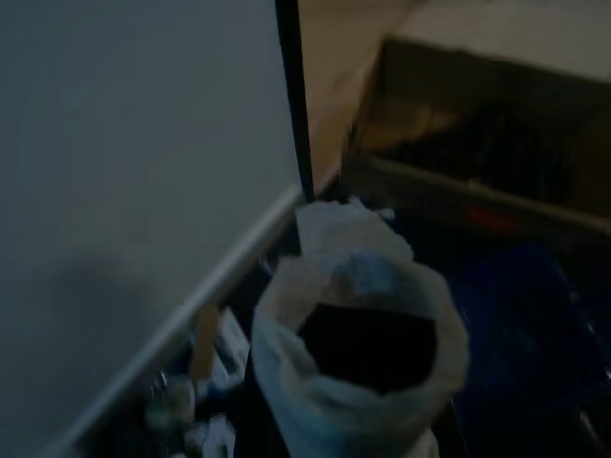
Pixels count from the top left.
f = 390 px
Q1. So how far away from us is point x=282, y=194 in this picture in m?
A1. 0.616 metres

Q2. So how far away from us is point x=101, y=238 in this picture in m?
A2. 0.345 metres

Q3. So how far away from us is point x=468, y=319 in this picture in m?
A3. 0.603 metres

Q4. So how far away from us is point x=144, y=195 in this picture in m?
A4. 0.359 metres

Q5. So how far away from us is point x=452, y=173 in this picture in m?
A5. 0.641 metres

